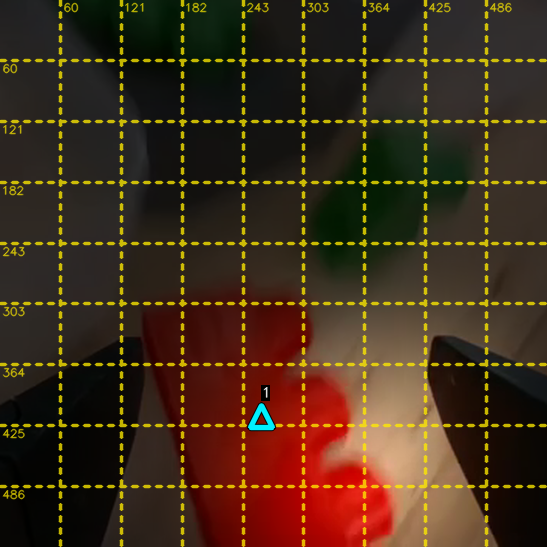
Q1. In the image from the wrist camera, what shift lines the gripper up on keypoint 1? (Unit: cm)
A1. Left 0.6 cm / down 3.9 cm.

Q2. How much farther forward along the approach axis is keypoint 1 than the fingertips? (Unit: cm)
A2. ~3.4 cm.

